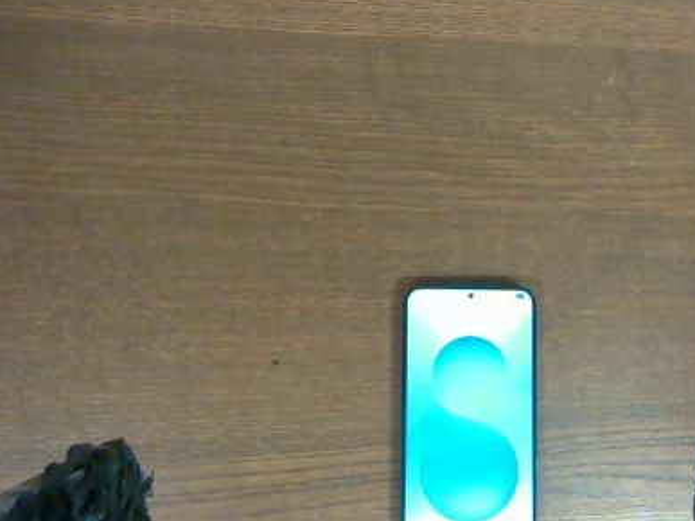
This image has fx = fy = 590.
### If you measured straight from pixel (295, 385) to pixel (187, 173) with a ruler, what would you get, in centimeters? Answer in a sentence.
A string stretched from pixel (295, 385) to pixel (187, 173) would measure 13.4 centimeters.

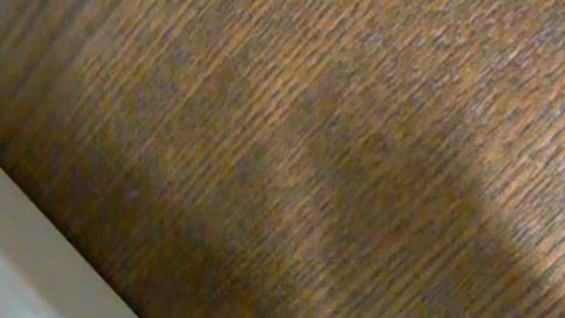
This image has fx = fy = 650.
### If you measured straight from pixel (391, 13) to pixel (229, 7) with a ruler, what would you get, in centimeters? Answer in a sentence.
A string stretched from pixel (391, 13) to pixel (229, 7) would measure 3.0 centimeters.

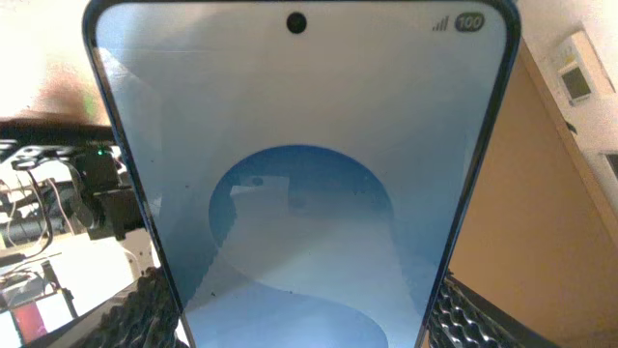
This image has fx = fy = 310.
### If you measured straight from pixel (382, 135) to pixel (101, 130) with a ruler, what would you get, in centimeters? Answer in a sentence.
A string stretched from pixel (382, 135) to pixel (101, 130) would measure 55.3 centimeters.

